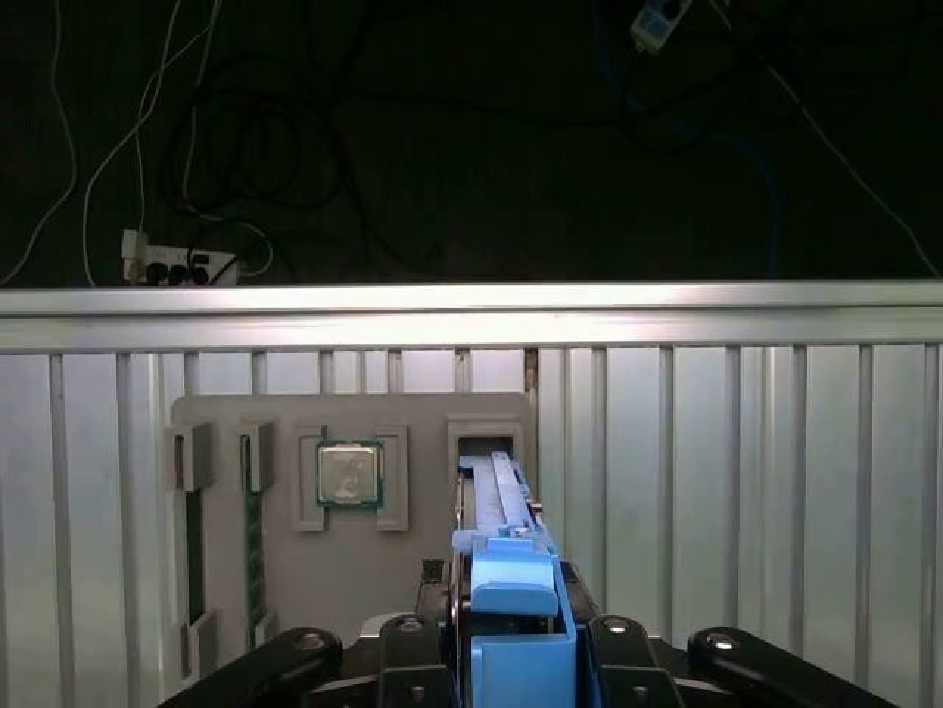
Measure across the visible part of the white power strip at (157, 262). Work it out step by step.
Actual size ≈ 17.2 cm
Edge pixels: (123, 255), (215, 276)
Size in pixels = √((215 − 123)² + (276 − 255)²) = 94 px
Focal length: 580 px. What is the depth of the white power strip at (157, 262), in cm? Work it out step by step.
Distance = focal length × actual size / size in pixels = 580 × 17.2 / 94 = 106.1 cm
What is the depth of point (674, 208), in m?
1.18
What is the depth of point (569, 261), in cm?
117.9
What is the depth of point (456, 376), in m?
0.34
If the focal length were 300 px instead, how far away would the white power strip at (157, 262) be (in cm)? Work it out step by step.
Distance = focal length × actual size / size in pixels = 300 × 17.2 / 94 = 54.9 cm
